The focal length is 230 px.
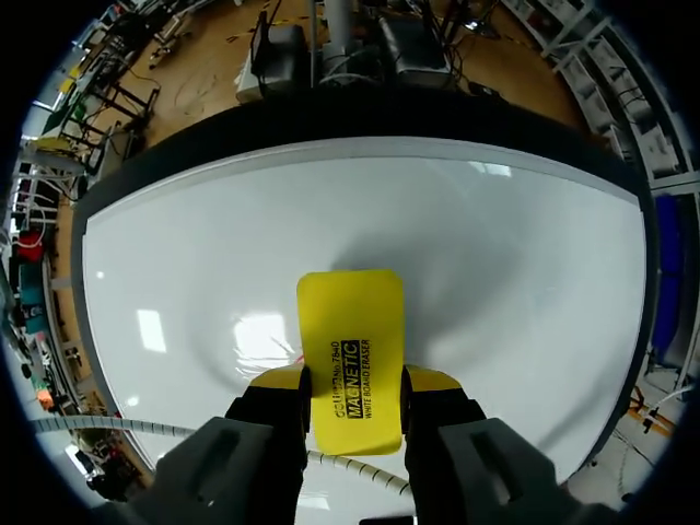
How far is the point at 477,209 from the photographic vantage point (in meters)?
0.140

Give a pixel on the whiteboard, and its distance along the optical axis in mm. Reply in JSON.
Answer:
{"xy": [526, 252], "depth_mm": 140}

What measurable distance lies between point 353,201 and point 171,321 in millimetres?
184

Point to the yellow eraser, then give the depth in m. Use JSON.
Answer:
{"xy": [351, 329], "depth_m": 0.095}

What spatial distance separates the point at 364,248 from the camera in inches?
5.66

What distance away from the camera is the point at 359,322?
9.6 cm

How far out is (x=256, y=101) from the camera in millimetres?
143

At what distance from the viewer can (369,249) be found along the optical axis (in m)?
0.144

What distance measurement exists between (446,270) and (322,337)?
0.092 meters

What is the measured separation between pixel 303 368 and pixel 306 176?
0.116 meters

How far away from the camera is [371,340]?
0.095m

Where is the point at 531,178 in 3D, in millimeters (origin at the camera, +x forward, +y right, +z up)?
(137, 143, 73)

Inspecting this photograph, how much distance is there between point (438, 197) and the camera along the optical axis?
14.1 cm

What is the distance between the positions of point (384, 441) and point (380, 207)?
0.444 ft

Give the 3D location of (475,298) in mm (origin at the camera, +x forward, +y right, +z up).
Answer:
(143, 82, -21)

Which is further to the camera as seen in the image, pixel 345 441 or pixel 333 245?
pixel 333 245

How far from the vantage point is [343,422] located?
0.092 meters

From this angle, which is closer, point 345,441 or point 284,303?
point 345,441

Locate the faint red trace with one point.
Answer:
(300, 358)
